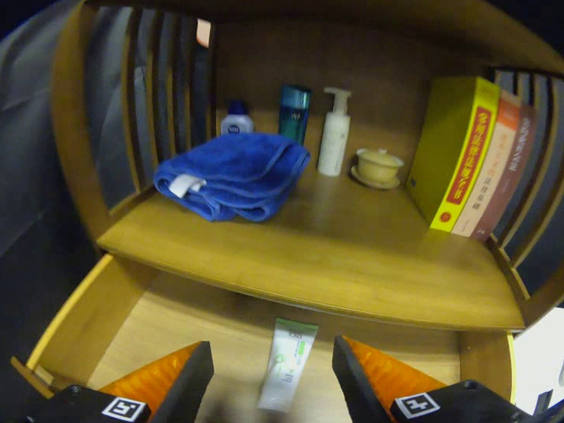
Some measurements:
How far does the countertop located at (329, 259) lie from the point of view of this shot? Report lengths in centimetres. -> 25.7 cm
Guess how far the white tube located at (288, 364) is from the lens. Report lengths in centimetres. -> 25.2 cm
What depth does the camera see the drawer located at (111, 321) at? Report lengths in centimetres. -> 24.9 cm
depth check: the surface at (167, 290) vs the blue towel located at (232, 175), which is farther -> the surface at (167, 290)
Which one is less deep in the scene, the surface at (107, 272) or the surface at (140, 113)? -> the surface at (107, 272)
